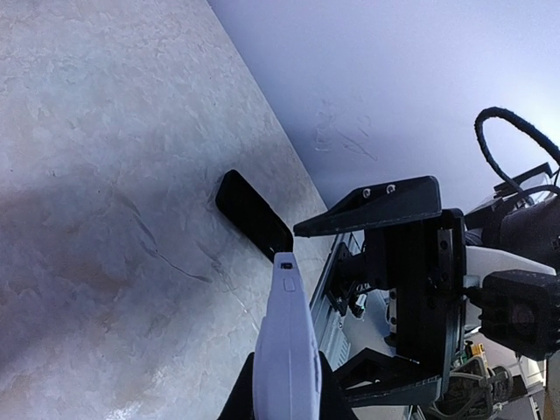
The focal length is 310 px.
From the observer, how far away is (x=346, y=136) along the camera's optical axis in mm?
721

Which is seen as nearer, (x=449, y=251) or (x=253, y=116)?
(x=449, y=251)

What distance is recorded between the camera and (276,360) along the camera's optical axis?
63 millimetres

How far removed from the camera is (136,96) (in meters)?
0.313

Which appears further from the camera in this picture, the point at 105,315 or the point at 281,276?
the point at 105,315

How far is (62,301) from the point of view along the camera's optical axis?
16.9cm

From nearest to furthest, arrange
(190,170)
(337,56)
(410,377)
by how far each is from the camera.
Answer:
(410,377) → (190,170) → (337,56)

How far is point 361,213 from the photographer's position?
6.06 inches

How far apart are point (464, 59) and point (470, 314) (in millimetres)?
653

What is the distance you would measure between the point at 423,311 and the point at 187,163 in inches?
11.52

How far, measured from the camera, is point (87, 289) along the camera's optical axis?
190 mm

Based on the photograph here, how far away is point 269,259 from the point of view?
0.420m

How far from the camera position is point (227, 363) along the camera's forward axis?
275 millimetres

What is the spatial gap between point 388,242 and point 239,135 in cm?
35.7

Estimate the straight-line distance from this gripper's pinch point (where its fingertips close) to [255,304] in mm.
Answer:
268

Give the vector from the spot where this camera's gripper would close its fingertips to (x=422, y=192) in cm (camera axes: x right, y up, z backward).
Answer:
(7.5, 6.0, -6.1)

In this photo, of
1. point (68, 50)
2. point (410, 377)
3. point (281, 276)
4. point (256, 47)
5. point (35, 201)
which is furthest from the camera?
point (256, 47)

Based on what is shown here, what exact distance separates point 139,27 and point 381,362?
19.27 inches

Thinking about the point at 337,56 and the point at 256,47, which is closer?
the point at 337,56

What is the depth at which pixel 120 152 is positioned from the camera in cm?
26.7

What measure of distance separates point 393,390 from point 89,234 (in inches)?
9.25

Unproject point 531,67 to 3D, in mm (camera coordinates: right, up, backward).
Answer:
(595, 340, -508)

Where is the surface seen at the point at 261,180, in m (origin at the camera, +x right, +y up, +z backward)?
(-0.032, 0.048, -0.495)

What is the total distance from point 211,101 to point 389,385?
1.458ft

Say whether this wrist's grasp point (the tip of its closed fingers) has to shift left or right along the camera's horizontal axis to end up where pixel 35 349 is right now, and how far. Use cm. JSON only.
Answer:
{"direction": "left", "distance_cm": 15.6}

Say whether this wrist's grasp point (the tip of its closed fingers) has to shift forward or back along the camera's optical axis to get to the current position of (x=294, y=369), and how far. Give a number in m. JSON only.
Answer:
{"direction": "back", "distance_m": 0.034}

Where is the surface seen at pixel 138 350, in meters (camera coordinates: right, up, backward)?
(-0.109, -0.107, -0.205)
